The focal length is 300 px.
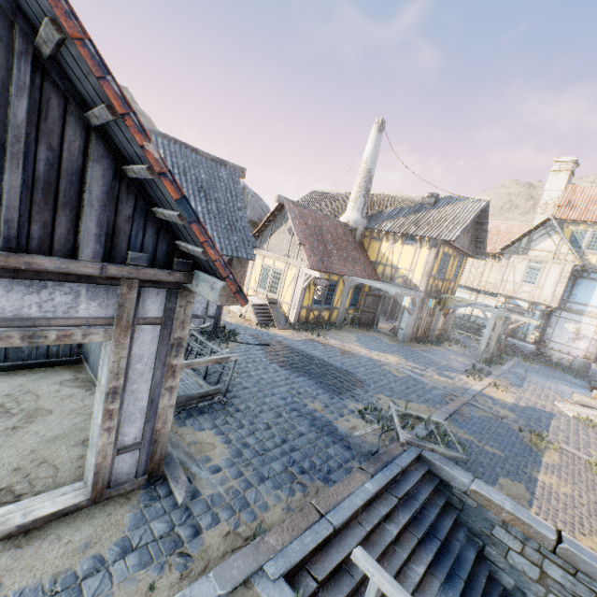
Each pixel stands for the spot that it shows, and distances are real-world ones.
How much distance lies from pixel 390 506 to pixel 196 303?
7762 mm

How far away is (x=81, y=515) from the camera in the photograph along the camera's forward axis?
11.8 ft

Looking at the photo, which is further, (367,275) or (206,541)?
(367,275)

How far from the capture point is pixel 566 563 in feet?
16.5

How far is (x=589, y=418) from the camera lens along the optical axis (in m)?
11.1

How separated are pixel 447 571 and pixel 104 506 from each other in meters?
5.58

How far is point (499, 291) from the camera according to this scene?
23.0 metres

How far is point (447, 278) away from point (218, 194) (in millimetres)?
14770

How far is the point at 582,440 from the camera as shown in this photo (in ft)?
30.9

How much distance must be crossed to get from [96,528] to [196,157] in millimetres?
9871

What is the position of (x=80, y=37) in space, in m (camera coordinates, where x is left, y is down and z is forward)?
(1.37, -1.64, 1.88)

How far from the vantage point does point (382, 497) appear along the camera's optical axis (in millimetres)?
5273

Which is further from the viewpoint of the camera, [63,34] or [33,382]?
[33,382]

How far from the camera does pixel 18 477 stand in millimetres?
3871

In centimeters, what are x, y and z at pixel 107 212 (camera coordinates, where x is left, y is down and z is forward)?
(177, -80, 278)

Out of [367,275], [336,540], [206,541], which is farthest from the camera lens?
[367,275]

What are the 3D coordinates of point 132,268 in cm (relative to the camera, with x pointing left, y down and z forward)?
(169, -31, 305)

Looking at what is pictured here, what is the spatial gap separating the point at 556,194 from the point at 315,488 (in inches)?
1110

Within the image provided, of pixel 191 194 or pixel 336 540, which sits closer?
pixel 336 540

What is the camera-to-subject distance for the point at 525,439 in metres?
8.59

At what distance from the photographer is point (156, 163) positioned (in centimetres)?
237

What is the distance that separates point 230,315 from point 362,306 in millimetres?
7960

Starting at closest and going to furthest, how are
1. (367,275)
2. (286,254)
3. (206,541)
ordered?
(206,541), (286,254), (367,275)
